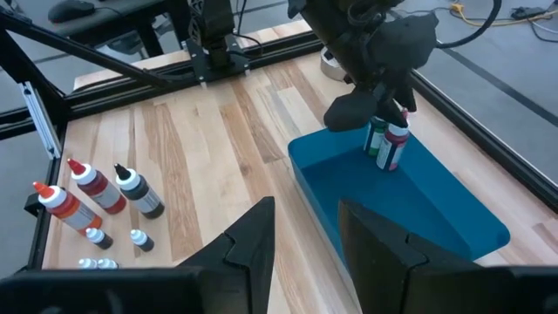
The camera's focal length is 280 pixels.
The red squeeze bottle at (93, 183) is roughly 3.4 cm across.
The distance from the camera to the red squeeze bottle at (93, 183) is 40.3 cm.
